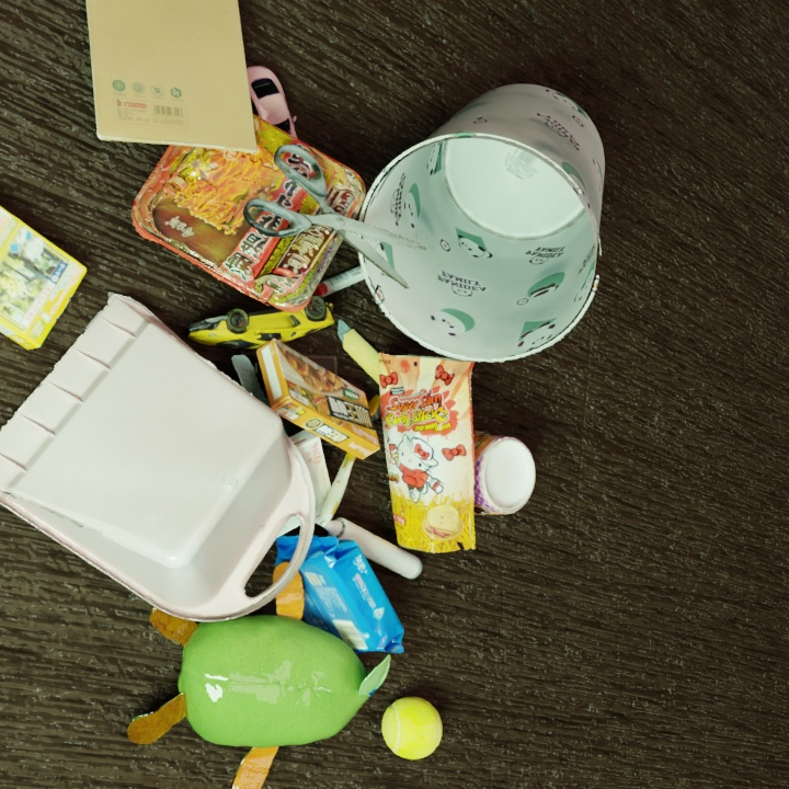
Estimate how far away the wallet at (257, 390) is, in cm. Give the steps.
Edge pixels: (229, 361), (334, 361)
Physical span ~ 10.8 cm
Apparent span = 334 - 229 = 105 px
Focal length ~ 1010 px
Depth = focal length * physical span / apparent span = 1010 * 10.8 / 105 = 103.9 cm
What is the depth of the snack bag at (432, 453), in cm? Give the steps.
Edge pixels: (425, 356), (429, 553)
Physical span ~ 20.8 cm
Apparent span = sqrt((429 - 425)**2 + (553 - 356)**2) = 197 px
Depth = focal length * physical span / apparent span = 1010 * 20.8 / 197 = 106.6 cm
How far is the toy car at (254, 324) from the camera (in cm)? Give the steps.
Edge pixels: (188, 337), (332, 314)
Physical span ~ 14.3 cm
Apparent span = sqrt((332 - 188)**2 + (337 - 314)**2) = 146 px
Depth = focal length * physical span / apparent span = 1010 * 14.3 / 146 = 98.9 cm
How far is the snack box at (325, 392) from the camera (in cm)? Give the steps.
Edge pixels: (259, 366), (378, 437)
Physical span ~ 13.7 cm
Apparent span = sqrt((378 - 259)**2 + (437 - 366)**2) = 139 px
Depth = focal length * physical span / apparent span = 1010 * 13.7 / 139 = 99.5 cm
